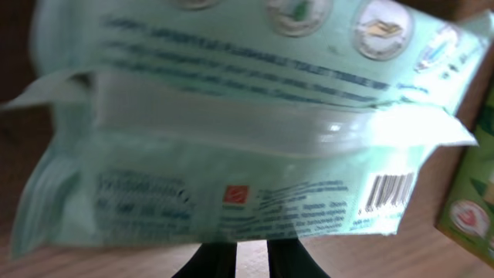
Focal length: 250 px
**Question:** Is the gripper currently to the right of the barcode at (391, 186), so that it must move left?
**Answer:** no

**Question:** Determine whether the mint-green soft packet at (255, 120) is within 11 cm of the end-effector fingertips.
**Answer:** yes

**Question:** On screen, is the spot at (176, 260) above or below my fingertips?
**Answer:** below

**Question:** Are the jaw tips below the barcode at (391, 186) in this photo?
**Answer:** yes

